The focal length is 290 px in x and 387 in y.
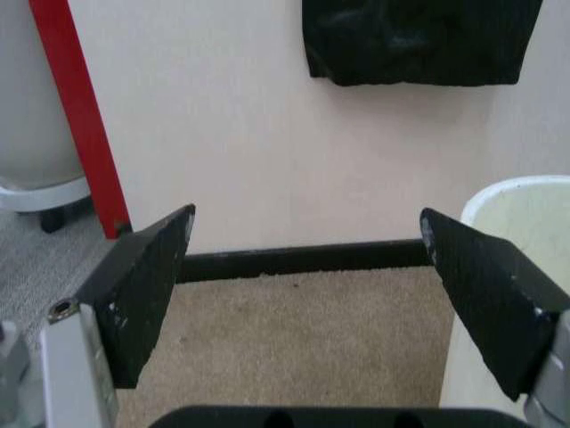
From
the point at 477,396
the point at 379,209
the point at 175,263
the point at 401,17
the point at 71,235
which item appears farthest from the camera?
the point at 71,235

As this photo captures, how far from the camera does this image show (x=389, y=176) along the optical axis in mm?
555

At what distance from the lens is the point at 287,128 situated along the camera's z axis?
1.718ft

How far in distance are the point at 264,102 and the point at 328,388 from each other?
1.229 feet

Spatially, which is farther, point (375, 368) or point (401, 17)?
point (375, 368)

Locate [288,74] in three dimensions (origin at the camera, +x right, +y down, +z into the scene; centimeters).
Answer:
(0.8, -17.9, 48.8)

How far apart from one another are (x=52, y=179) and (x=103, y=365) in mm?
928

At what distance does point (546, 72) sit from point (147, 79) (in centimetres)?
67.1

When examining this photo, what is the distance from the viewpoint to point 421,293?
580mm

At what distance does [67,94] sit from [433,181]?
30.86 inches

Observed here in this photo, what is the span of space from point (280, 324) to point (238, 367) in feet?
0.334

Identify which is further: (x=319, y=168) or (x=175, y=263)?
(x=319, y=168)

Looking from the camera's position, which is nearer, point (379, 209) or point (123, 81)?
point (123, 81)

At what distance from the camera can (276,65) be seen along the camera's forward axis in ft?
1.587

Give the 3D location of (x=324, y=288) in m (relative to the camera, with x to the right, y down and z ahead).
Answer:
(0.087, 0.115, 0.608)

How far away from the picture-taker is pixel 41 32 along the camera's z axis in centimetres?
59.2

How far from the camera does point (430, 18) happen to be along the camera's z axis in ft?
1.314

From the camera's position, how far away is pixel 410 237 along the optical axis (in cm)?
60.9

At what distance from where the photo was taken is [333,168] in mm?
552

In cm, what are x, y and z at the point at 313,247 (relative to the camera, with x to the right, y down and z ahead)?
(6.5, 5.1, 62.0)

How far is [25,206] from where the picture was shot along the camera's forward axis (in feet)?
2.564

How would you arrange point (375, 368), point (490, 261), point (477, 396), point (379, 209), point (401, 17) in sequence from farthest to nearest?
point (379, 209) > point (375, 368) > point (401, 17) > point (477, 396) > point (490, 261)

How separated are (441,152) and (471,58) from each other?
14.1cm
